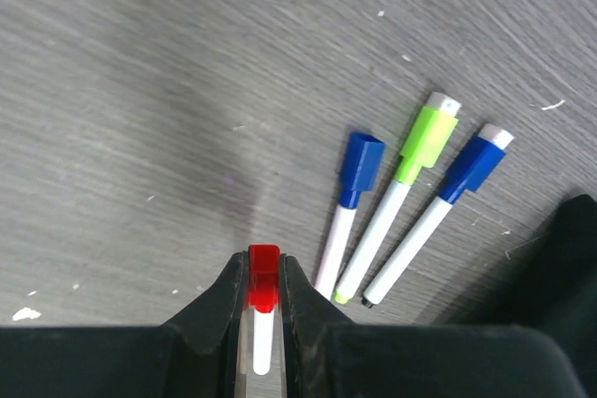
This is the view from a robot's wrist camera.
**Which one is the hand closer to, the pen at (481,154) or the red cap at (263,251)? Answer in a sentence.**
Go with the red cap.

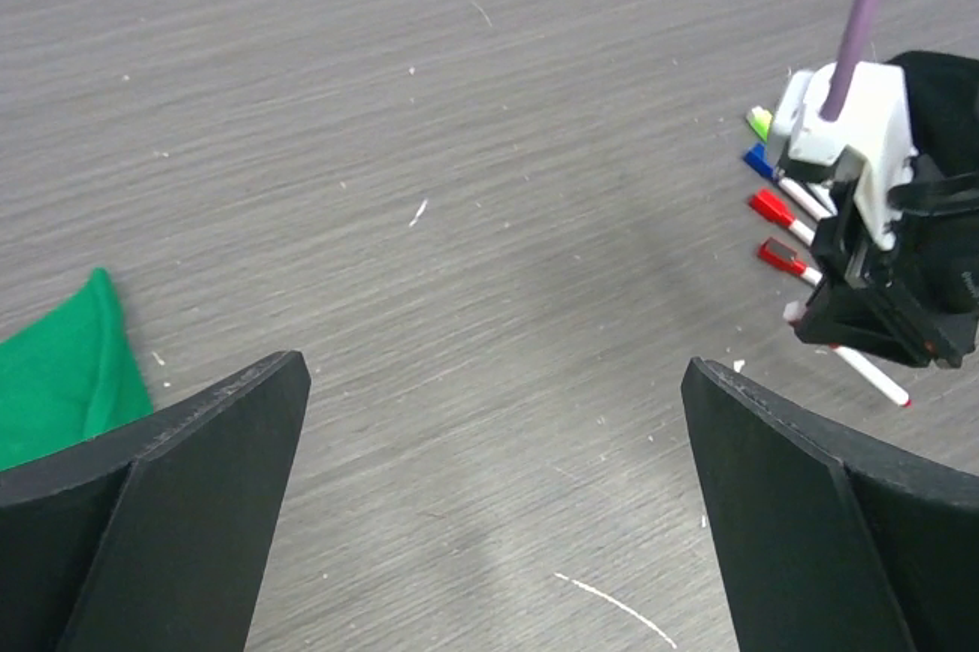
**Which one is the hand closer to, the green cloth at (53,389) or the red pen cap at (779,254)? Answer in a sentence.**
Go with the green cloth.

